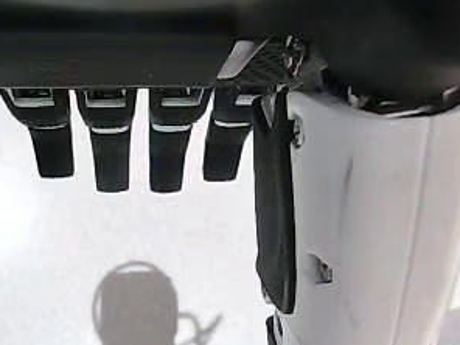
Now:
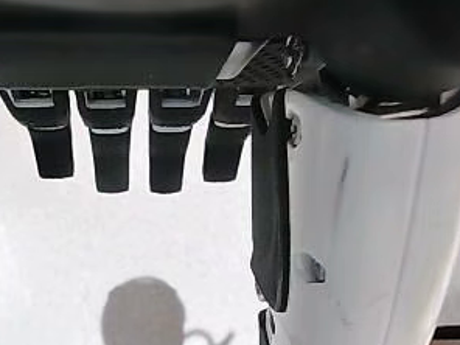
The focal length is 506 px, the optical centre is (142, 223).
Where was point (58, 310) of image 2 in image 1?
[102, 265]
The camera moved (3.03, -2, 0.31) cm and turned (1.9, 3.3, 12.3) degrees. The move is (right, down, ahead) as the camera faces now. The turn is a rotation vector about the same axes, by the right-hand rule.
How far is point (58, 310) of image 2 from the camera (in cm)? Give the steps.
In image 1: (102, 265)
Lens distortion: small
Corrected for the turn = (102, 265) rotated by (-1.9, -3.3, -12.3) degrees = (84, 293)
Disparity in x = 84 − 58 = 26 px
Pixels from centre = 84 − 142 = -58 px
Depth = (focal length × move right − pixels from centre × move ahead) ÷ disparity = (506 × 3.03 − (-58) × 0.31) ÷ 26 = (1533.18 − (-17.98)) ÷ 26 = 1551.16 ÷ 26 = 59.7 cm
